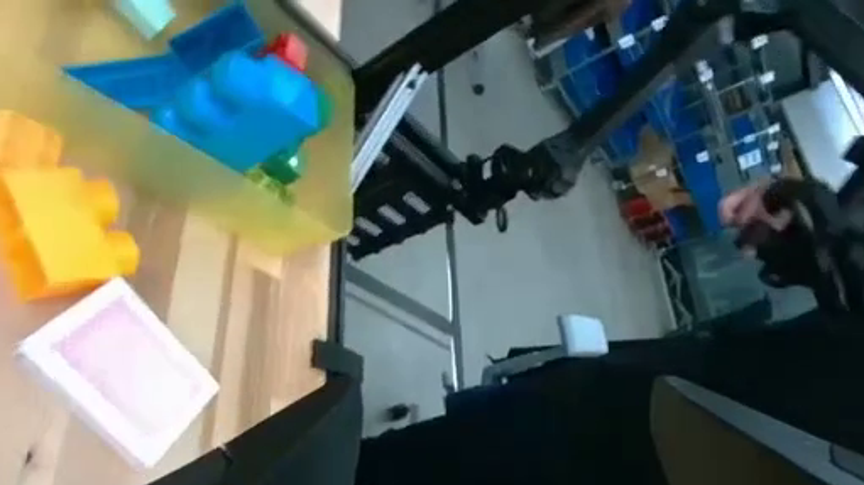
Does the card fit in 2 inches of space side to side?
no
